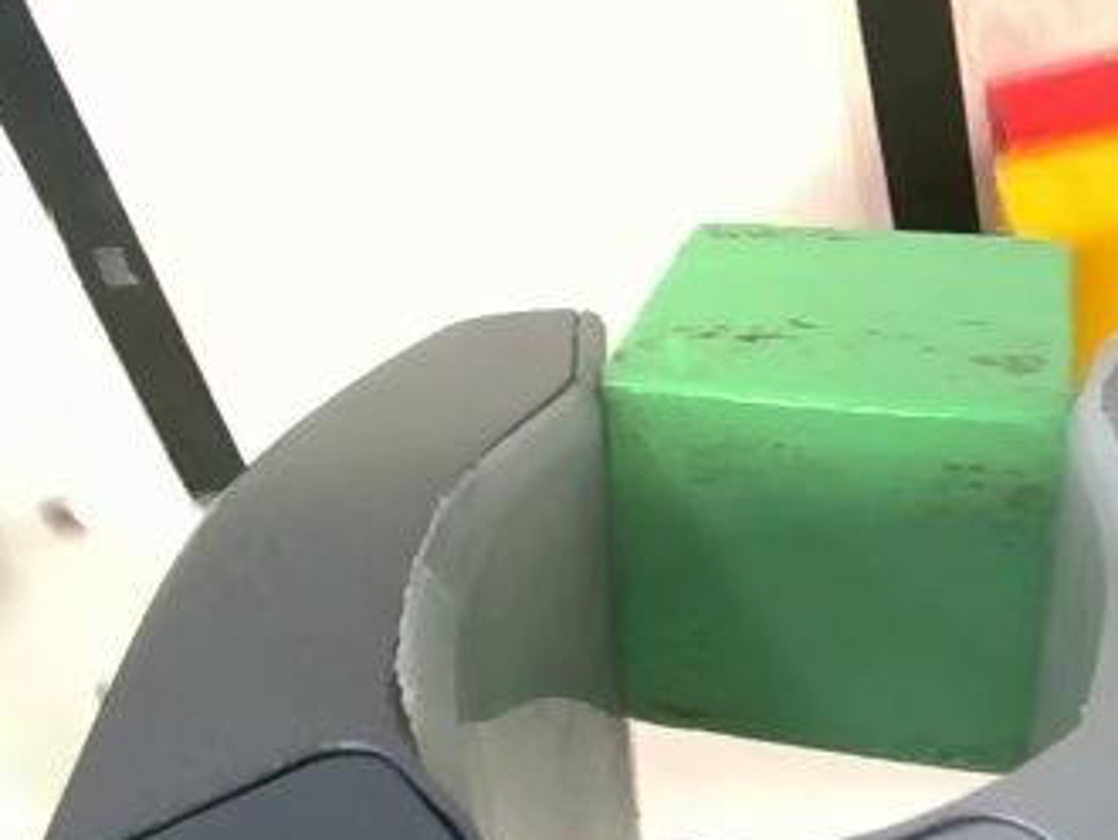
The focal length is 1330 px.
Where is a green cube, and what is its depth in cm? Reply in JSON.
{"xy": [838, 404], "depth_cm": 10.6}
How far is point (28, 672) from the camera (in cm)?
39.0
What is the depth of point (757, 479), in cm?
11.0
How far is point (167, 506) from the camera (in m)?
0.352
